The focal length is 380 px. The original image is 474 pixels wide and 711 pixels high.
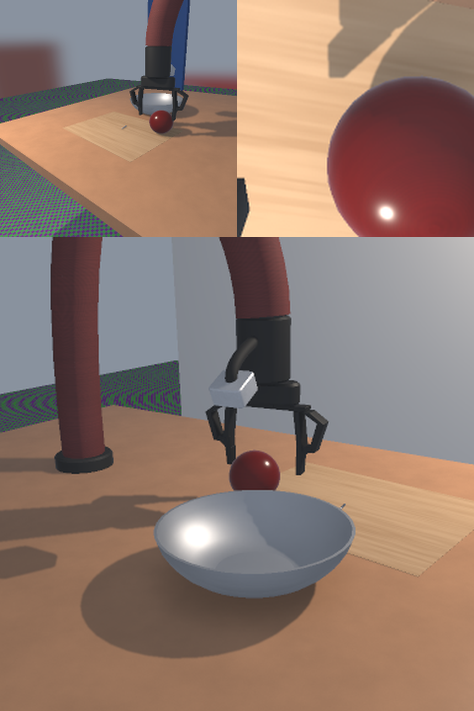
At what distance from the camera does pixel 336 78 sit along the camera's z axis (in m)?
0.163

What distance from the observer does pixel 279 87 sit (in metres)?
0.165

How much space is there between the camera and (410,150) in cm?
11.3

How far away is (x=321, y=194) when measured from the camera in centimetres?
19.2
